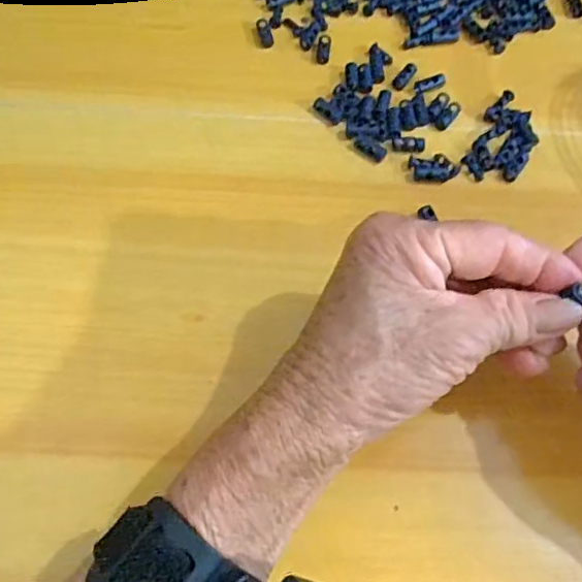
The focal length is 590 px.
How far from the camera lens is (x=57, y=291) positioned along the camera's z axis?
28.6cm

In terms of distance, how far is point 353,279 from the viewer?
8.45 inches

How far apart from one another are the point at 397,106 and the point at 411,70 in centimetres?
3.2

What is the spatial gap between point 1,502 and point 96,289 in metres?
0.10

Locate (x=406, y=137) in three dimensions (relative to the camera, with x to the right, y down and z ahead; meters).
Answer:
(0.066, -0.088, 0.336)

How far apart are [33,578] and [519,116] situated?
0.34 meters

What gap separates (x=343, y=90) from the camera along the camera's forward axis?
0.35m

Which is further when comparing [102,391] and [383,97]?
[383,97]

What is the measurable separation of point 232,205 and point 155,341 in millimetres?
84

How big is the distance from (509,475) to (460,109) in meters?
0.21

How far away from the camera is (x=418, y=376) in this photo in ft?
0.67

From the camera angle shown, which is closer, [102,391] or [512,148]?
[102,391]

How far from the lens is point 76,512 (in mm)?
248

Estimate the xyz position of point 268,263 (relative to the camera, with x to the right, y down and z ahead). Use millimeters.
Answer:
(-11, -14, 298)

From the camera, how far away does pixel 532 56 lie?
374 mm

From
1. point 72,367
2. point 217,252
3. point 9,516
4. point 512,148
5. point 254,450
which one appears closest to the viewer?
point 254,450

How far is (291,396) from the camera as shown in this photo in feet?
0.68

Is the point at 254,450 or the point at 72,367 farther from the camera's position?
the point at 72,367

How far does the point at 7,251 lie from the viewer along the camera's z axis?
11.57 inches

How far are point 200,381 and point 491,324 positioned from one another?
0.436ft

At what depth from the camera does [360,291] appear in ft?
0.69

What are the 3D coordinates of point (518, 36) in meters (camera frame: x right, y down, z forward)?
(0.147, -0.164, 0.379)

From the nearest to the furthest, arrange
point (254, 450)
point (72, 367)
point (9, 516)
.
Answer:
point (254, 450) < point (9, 516) < point (72, 367)
